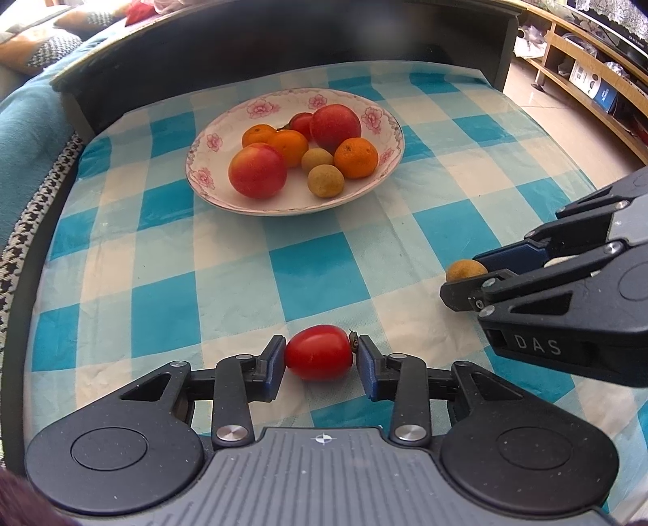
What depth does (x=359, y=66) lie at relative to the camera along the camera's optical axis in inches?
12.13

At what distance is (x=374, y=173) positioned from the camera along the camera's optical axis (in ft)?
0.740

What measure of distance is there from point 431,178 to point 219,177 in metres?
0.184

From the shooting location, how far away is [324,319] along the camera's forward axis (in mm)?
188

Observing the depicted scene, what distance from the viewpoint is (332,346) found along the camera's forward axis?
0.141 meters

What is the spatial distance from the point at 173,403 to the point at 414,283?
0.536 ft

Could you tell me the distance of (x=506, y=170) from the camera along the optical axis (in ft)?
0.794

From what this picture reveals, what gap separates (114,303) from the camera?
196 mm

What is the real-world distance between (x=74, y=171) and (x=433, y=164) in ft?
1.417

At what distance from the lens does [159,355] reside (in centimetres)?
17.6

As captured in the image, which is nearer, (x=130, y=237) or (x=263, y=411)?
(x=263, y=411)

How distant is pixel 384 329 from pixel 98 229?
273 mm

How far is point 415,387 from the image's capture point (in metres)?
0.084

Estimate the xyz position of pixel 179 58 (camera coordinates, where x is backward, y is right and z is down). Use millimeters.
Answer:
(-246, -161, -243)

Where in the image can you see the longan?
[465,270]

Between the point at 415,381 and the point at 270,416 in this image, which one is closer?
the point at 415,381

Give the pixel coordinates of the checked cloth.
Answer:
(226, 284)

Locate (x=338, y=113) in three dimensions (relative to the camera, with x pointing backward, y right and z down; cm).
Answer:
(-22.5, 1.3, -13.4)

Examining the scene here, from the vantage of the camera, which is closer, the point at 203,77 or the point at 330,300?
the point at 330,300
